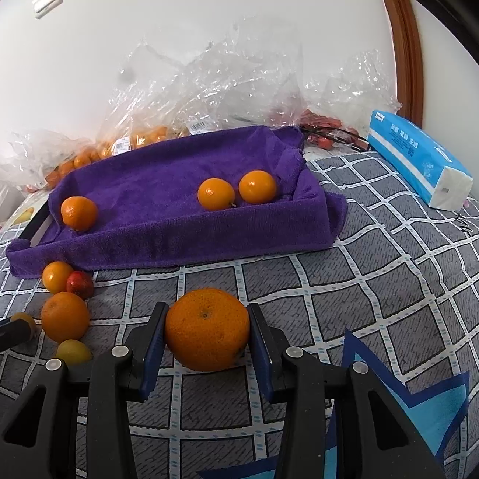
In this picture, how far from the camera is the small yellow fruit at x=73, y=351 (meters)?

0.120 meters

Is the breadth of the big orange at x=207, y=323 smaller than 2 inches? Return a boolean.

true

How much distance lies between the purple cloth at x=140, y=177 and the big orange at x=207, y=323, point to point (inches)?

10.7 inches

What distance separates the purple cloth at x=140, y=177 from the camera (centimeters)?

30.8 centimeters

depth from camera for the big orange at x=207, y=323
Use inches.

3.7 inches

